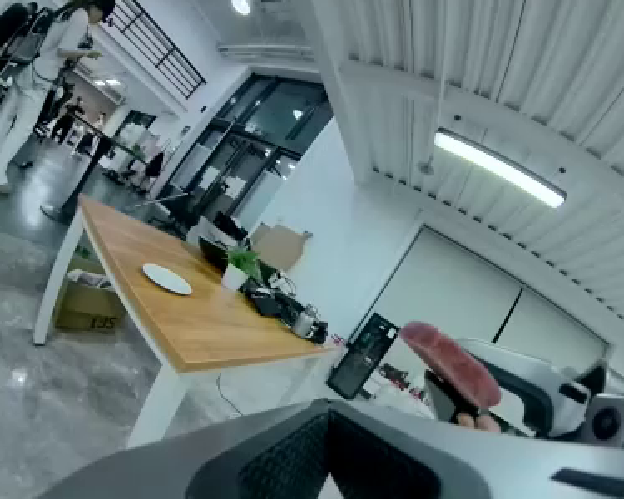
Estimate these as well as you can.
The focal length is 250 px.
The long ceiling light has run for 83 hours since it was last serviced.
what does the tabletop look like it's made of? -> wood, or a wood-look laminate
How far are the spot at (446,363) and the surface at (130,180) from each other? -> 6.81 meters
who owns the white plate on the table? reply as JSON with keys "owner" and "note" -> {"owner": null, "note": "can't tell the owner from the photo"}
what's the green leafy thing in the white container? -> a potted plant
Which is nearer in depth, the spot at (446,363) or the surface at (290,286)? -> the spot at (446,363)
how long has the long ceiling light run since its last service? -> It has run for 83 hours since its last service.
